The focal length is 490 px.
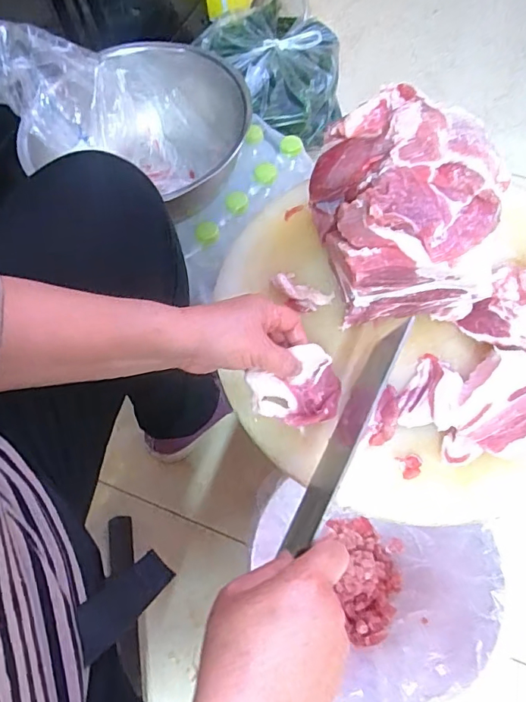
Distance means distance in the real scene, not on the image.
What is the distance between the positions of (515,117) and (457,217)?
2.556 ft

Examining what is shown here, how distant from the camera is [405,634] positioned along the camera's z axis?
518 mm

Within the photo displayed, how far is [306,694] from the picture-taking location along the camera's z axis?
246 mm

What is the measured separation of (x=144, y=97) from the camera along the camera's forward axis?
68.9 cm

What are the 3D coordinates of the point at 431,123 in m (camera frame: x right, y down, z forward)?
(0.154, -0.208, 0.446)

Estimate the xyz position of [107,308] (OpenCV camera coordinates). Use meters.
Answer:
(-0.113, -0.031, 0.355)

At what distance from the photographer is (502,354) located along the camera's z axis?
16.95 inches

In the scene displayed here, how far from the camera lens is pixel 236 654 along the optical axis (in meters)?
0.243

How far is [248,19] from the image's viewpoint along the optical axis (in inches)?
39.39

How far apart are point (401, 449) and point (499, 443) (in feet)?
0.273

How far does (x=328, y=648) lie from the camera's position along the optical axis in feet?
0.842

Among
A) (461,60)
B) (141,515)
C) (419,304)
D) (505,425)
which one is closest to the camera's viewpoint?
(505,425)

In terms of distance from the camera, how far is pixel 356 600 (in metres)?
0.590

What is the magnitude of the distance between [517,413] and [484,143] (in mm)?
237

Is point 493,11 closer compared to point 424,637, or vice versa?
point 424,637

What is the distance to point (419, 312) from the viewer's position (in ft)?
1.624

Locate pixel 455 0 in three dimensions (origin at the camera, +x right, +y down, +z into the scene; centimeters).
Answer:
(46.0, -84.0, 117.1)

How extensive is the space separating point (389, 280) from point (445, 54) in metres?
0.955

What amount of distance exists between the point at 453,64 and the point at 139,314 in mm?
1088

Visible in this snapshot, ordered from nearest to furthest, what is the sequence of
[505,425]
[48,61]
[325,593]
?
1. [325,593]
2. [505,425]
3. [48,61]

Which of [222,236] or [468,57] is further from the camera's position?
[468,57]

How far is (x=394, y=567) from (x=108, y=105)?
0.687m
